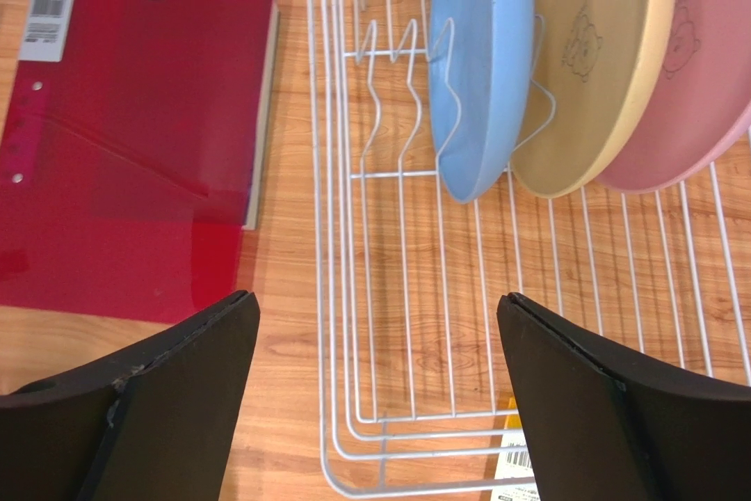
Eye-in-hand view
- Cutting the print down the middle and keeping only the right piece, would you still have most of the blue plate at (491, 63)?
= yes
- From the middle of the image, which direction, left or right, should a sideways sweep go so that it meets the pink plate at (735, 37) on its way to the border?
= right
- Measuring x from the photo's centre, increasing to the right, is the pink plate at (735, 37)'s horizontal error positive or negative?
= positive
